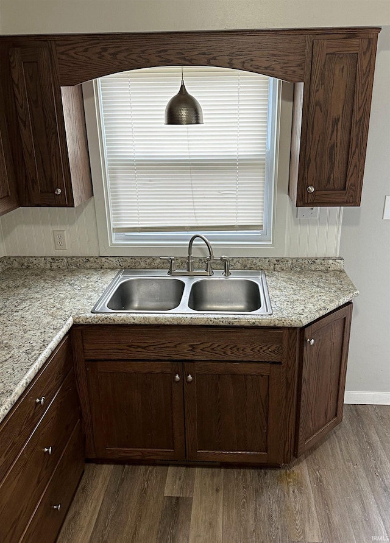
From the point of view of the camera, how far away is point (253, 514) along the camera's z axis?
216 centimetres

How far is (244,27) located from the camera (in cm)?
199

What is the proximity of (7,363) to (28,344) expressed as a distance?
0.51ft

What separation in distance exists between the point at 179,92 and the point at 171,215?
773mm

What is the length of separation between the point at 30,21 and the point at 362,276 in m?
2.11

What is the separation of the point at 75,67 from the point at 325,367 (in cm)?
184

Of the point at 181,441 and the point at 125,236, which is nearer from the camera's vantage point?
the point at 181,441

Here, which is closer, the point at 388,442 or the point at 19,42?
the point at 19,42

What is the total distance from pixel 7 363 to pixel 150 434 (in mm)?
918

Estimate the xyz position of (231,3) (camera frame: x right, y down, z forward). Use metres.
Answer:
(0.16, -1.13, 1.97)

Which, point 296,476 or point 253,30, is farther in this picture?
point 296,476

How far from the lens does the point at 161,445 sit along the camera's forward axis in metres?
2.35

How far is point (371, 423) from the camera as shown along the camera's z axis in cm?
275

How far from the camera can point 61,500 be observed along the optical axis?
6.69 ft

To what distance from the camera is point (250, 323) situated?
80.7 inches

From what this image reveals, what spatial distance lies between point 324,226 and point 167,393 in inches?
48.5

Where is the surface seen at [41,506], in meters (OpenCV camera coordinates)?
(-0.59, 0.91, 1.80)

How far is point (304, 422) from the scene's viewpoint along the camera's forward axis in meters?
2.31

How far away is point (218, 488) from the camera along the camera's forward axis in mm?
2297

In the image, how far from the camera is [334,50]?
78.5 inches

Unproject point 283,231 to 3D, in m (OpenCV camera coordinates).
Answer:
(0.49, -0.22, 2.59)
